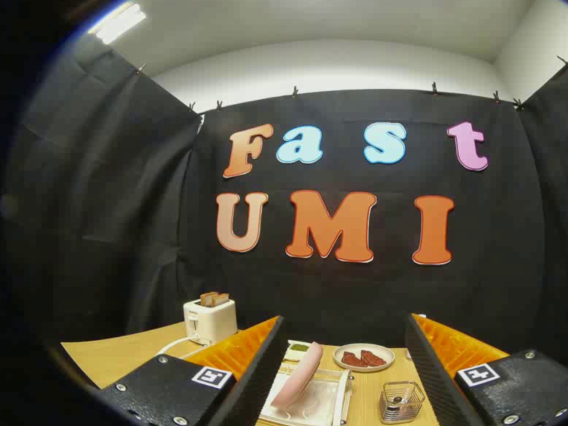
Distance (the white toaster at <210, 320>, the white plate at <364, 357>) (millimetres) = 492
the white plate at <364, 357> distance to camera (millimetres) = 574
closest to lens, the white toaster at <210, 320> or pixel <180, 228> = white toaster at <210, 320>
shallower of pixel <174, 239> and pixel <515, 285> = pixel <515, 285>
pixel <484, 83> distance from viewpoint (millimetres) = 842
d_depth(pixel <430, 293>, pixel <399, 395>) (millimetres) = 335
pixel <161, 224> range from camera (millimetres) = 1088
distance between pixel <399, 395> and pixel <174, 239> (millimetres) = 1175
